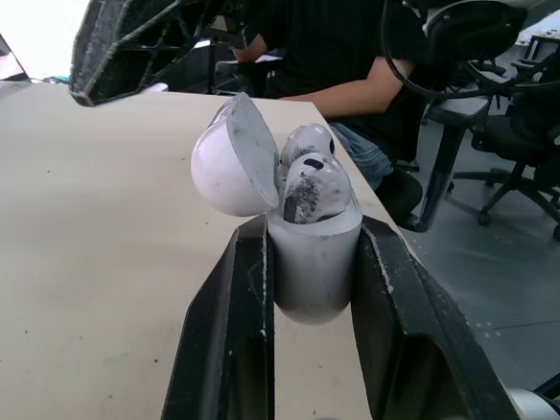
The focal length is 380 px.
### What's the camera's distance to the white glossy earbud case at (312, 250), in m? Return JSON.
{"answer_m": 0.073}

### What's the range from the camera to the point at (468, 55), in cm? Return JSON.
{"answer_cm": 26.2}

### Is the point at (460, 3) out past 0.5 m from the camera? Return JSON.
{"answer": false}

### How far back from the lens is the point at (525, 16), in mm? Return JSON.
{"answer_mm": 230}

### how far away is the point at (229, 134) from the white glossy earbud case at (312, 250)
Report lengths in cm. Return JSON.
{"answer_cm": 2.7}

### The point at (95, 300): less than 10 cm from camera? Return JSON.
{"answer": false}

